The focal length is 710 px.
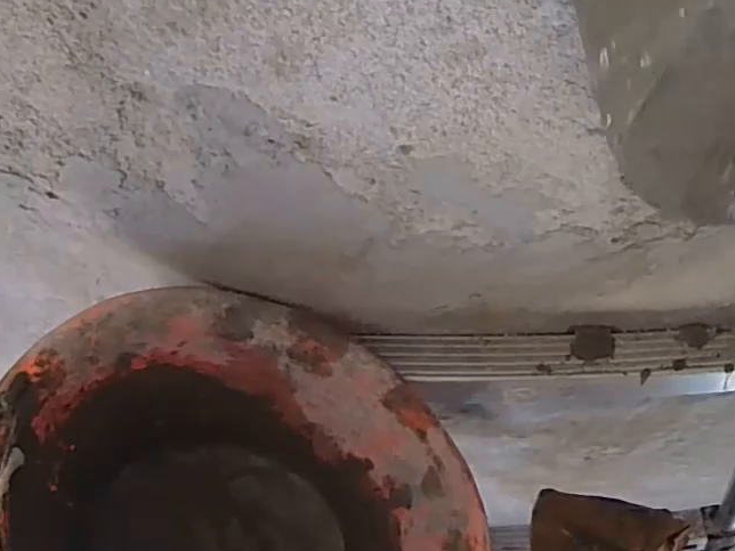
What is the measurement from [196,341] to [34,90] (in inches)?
7.92

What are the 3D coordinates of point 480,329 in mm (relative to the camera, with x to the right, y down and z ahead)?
(73, 36, 454)

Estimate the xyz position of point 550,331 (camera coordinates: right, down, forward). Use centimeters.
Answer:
(11.8, 3.8, 45.1)

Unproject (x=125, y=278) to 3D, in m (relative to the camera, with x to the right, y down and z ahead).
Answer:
(-0.157, 0.006, 0.437)

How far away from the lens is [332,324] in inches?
17.59

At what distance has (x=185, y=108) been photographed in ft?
0.90

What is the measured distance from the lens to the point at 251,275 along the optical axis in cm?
40.4

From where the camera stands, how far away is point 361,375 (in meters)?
0.44

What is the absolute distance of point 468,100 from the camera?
24.7 centimetres

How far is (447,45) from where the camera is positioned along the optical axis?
0.22 metres

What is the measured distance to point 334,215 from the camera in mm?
338

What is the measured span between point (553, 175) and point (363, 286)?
15.2 centimetres

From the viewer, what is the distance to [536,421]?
69.4 centimetres

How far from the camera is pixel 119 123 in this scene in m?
0.29

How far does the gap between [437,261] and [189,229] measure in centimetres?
13.4
